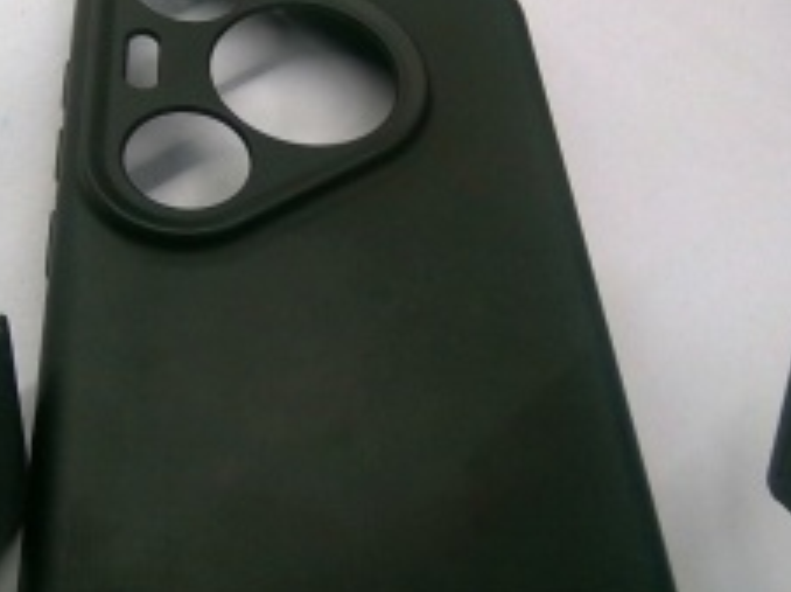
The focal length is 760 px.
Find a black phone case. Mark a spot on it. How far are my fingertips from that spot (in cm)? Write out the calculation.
Where the fingertips would meet: pixel (383, 346), depth ≈ 11.2 cm
Black phone case: pixel (344, 551), depth ≈ 8.8 cm
Forward = object depth - fingertip depth = 8.8 - 11.2 = -2.4 cm
Right of the fingertips ≈ -0.6 cm
Down from the fingertips ≈ 2.3 cm
Total distance = sqrt(forward^2 + right^2 + down^2) = sqrt((-2.4)^2 + (-0.6)^2 + 2.3^2) = 3.4 cm
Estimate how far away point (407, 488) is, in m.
0.092
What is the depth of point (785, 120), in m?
0.146
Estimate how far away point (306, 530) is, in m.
0.088
